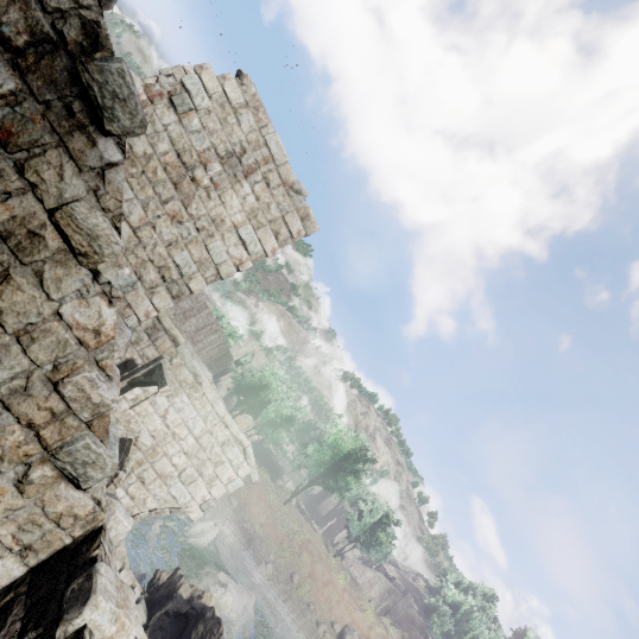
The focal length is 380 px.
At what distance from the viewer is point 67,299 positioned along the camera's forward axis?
4.38 meters

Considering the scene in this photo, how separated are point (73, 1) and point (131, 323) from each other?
21.2ft

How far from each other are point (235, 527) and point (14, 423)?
37212 millimetres

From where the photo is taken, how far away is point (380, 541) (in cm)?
4870

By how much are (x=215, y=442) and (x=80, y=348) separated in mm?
7570

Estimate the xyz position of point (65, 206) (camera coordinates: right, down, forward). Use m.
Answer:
(-2.66, -1.21, 4.09)

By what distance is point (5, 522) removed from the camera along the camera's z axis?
482 centimetres

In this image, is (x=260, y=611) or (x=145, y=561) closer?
(x=145, y=561)

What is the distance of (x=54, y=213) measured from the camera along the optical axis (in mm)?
4050

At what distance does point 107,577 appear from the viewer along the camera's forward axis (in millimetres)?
4668

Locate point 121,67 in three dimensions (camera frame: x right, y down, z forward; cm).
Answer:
(-203, -261, 389)

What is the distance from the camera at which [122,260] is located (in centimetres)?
873

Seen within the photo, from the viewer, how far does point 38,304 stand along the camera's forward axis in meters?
4.27

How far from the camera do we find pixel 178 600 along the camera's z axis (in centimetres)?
1234

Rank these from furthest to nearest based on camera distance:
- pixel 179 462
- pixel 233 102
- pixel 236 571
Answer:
1. pixel 236 571
2. pixel 179 462
3. pixel 233 102

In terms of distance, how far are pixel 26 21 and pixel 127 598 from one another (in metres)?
6.23

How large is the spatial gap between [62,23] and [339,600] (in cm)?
5244

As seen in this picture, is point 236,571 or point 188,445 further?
point 236,571

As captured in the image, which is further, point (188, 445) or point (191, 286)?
point (188, 445)

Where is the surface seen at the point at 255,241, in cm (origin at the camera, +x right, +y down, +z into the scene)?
(-162, -203, 973)

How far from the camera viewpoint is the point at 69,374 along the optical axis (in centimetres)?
462

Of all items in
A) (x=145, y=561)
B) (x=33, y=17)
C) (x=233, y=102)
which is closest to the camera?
(x=33, y=17)

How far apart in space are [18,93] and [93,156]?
75 cm
